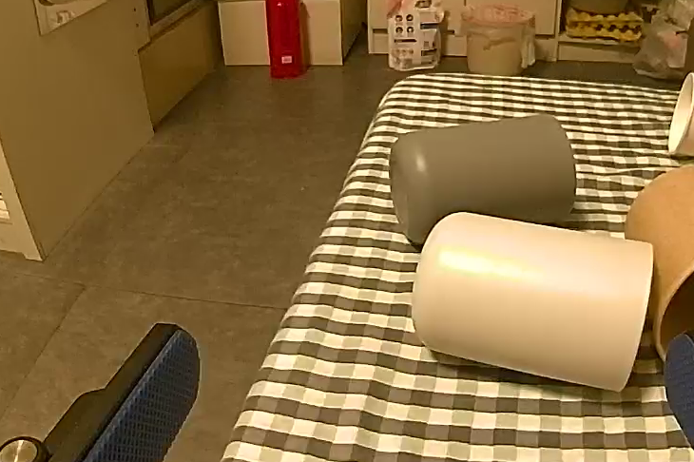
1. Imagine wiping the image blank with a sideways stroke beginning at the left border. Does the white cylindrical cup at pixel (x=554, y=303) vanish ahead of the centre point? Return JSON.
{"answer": "no"}
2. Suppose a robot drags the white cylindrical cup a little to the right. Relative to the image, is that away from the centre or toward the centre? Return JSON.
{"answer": "away from the centre"}
